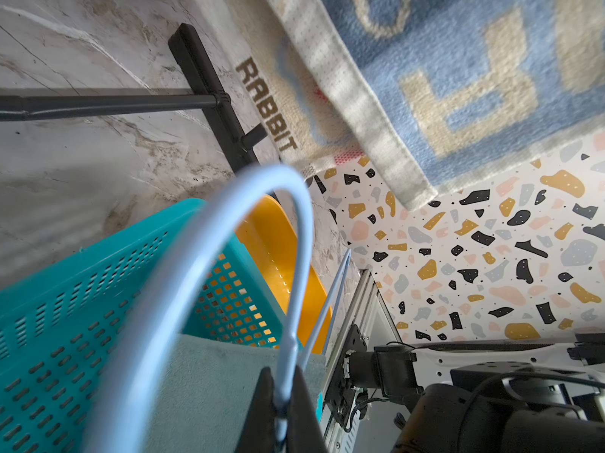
<question>Compare the surface at (x=27, y=169) with the surface at (x=103, y=184): which one is closer to the camera?
1: the surface at (x=27, y=169)
2: the surface at (x=103, y=184)</question>
<answer>1</answer>
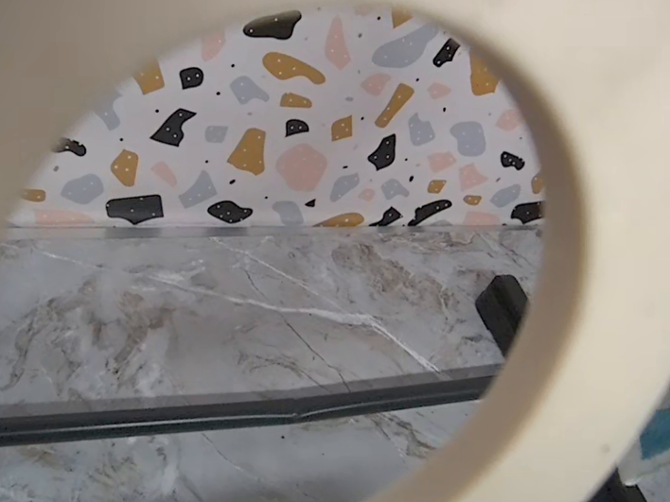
<question>Compare the surface at (x=129, y=368) with the surface at (x=409, y=247): which one is closer to the camera?
1: the surface at (x=129, y=368)
2: the surface at (x=409, y=247)</question>
<answer>1</answer>
